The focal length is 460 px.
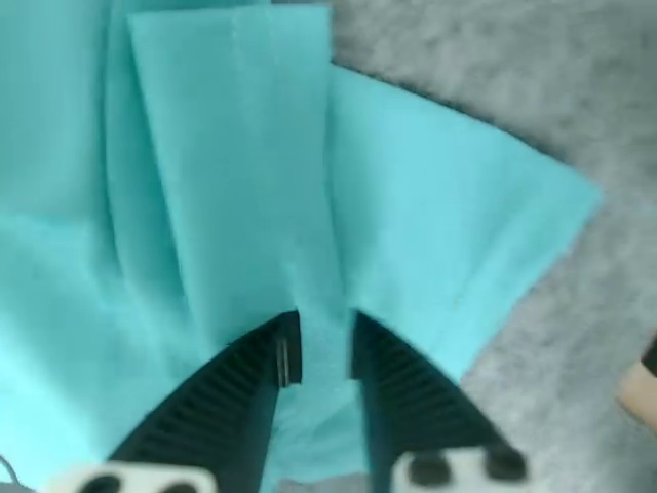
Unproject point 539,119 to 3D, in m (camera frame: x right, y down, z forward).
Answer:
(0.051, -0.031, 0.112)

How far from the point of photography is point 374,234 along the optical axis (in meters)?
0.117

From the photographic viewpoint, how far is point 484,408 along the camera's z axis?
0.161 metres

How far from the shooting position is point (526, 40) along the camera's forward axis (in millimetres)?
103

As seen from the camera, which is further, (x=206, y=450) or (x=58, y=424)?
(x=58, y=424)

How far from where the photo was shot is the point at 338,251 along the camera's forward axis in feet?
0.386

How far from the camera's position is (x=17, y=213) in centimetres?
10.1

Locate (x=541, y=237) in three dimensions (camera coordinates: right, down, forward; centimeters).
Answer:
(5.4, -0.2, 11.6)

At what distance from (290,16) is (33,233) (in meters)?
0.073

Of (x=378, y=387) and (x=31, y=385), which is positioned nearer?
(x=378, y=387)

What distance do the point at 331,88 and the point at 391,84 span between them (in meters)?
0.017

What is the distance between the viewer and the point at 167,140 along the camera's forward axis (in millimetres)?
96

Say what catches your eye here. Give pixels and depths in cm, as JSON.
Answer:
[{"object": "teal shirt", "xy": [225, 153], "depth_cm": 10.0}]

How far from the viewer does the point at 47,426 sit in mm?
135

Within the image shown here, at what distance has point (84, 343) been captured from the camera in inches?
4.87

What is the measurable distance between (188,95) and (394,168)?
0.048m

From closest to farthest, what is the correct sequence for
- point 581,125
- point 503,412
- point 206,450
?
point 206,450 < point 581,125 < point 503,412

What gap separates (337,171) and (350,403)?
75mm
